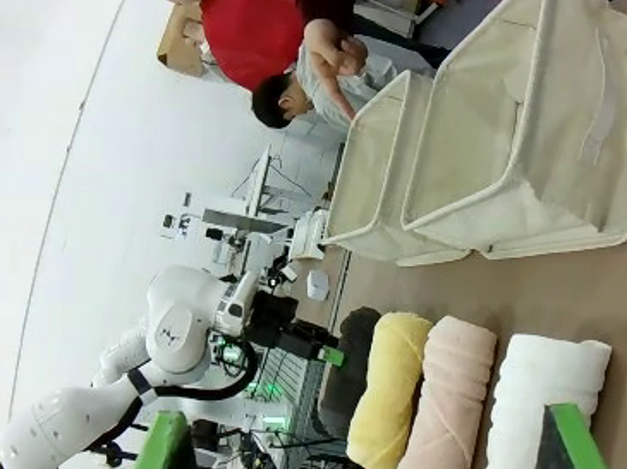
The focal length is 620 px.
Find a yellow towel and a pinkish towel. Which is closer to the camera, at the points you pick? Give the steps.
Yellow towel: at (380, 428), depth: about 79.5 cm
Pinkish towel: at (459, 351), depth: about 64.3 cm
Compare the depths: 64.3 < 79.5
Answer: pinkish towel
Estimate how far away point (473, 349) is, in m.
0.643
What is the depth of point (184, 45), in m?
4.775
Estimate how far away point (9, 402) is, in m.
4.457
